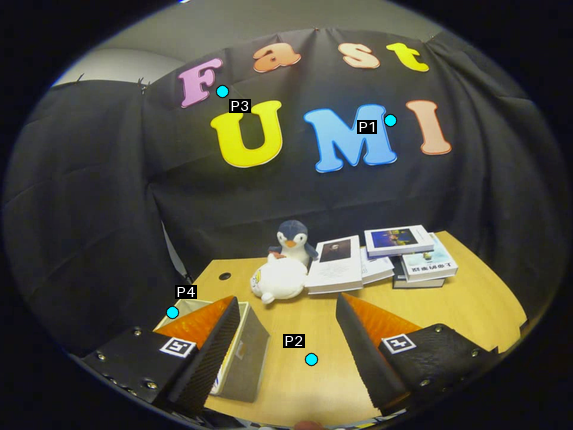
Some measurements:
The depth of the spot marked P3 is 722 mm.
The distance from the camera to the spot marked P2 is 332 mm.
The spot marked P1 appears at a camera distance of 647 mm.
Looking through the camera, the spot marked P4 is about 351 mm away.
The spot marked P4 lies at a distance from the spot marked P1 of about 1050 mm.
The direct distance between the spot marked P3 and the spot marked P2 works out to 1181 mm.
